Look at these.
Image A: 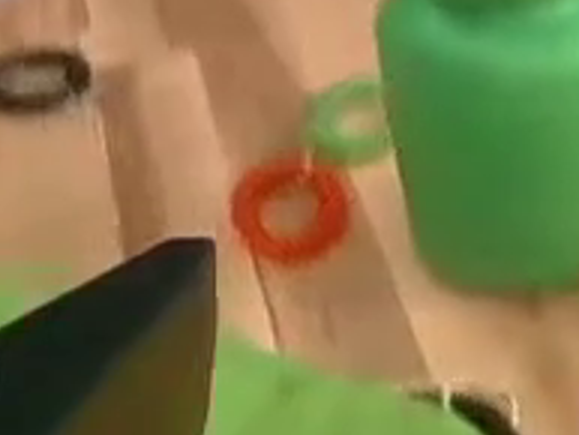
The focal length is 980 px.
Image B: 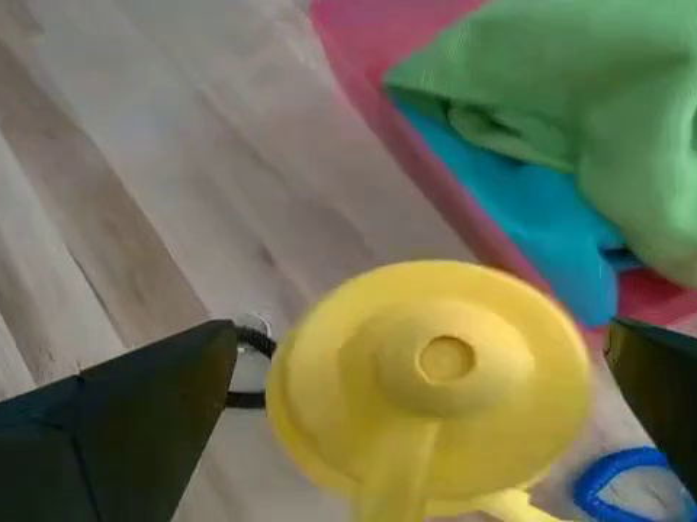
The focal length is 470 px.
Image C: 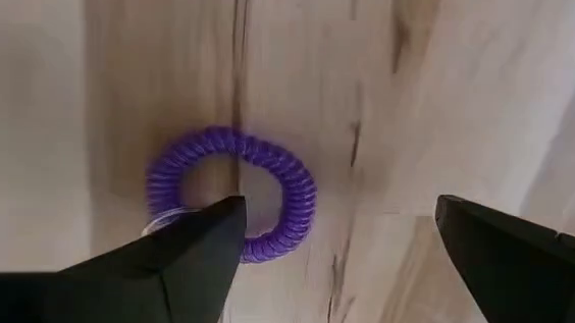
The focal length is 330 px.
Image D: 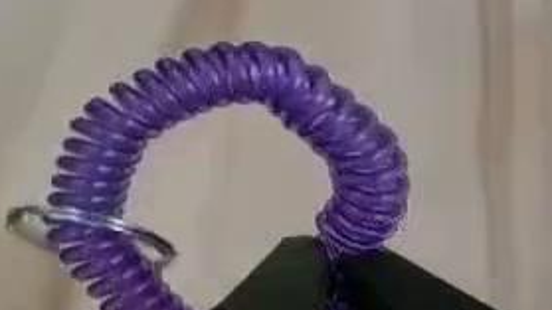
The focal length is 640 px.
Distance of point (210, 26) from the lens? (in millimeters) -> 257 mm
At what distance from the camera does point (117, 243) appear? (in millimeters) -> 93 mm
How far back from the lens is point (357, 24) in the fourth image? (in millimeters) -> 236 mm
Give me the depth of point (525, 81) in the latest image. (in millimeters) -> 206 mm
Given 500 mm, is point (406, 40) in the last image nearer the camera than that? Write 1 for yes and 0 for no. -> 1
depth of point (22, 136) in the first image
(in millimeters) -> 468 mm
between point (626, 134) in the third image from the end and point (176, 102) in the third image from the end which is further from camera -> point (176, 102) in the third image from the end
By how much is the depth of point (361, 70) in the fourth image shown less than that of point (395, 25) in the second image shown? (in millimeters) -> 73 mm
